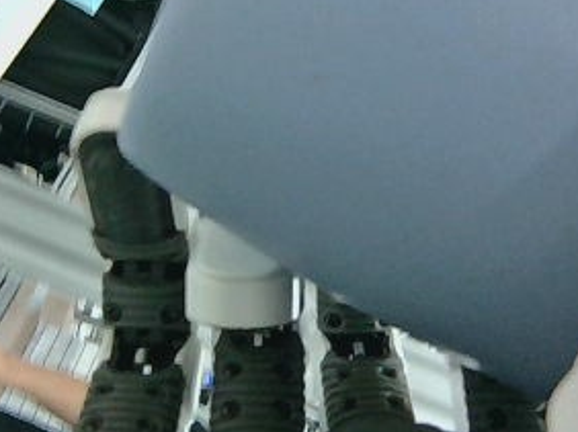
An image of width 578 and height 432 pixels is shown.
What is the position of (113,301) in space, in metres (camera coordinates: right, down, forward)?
(-0.033, 0.016, 0.180)

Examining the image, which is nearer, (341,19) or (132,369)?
(341,19)

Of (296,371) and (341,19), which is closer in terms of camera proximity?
(341,19)

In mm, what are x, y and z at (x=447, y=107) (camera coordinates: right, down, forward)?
(18, -12, 108)

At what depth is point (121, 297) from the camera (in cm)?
18.0

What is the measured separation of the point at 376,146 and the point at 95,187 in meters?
0.078

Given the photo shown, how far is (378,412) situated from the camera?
18.7cm

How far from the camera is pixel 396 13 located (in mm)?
109

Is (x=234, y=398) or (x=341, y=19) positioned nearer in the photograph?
(x=341, y=19)

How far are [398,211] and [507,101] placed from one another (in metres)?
0.018

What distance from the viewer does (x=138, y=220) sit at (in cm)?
17.6

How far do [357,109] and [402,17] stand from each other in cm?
1.2

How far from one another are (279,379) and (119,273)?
0.121 feet

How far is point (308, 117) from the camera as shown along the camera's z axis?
112 millimetres

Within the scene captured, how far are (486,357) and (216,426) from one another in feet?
0.217

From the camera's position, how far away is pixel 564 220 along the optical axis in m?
0.108

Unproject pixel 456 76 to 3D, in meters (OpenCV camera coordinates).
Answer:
(0.019, -0.016, 0.107)

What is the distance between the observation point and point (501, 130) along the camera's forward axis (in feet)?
0.349

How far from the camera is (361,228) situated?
0.379 ft

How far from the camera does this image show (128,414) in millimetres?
170

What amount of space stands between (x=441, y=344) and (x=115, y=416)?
6.9cm
